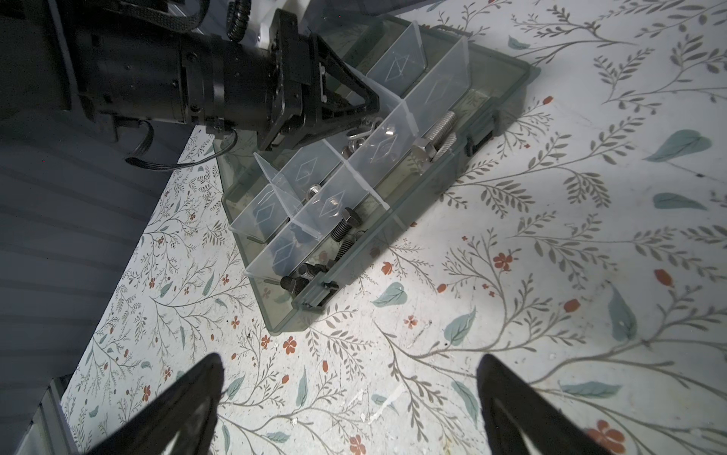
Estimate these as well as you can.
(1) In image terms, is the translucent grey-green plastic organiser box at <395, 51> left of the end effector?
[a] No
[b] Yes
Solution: a
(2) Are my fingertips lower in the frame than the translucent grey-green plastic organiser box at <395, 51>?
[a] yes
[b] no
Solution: a
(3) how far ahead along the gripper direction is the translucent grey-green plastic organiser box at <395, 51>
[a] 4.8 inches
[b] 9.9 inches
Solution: b
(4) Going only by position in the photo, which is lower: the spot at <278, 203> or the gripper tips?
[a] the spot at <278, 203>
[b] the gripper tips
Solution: b
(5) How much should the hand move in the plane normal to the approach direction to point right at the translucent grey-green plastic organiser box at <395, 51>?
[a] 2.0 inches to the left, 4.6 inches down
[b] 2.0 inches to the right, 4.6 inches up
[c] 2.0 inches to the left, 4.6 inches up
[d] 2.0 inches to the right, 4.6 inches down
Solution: b
